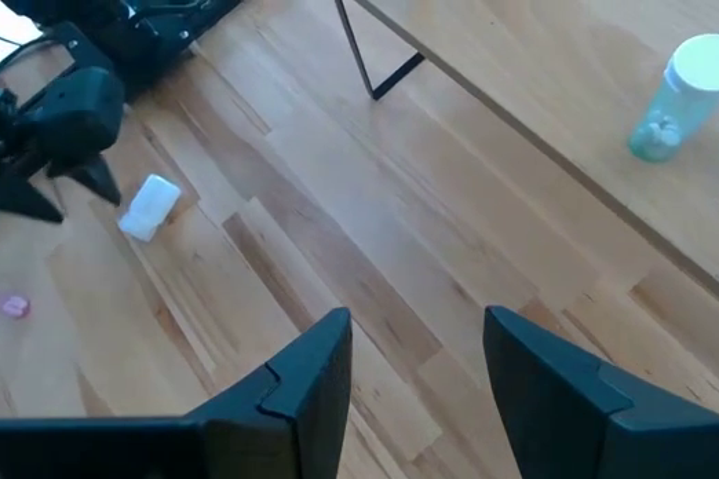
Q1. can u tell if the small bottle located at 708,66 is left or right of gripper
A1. The lateral correction needed for the small bottle located at 708,66 is to the right.

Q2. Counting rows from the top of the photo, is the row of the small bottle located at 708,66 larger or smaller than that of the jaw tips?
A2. The row number is smaller for the small bottle located at 708,66.

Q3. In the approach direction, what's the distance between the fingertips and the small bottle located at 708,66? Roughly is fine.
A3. The fingertips would draw even with the small bottle located at 708,66 after a forward move of 3 inches.

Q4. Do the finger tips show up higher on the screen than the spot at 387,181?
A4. No.

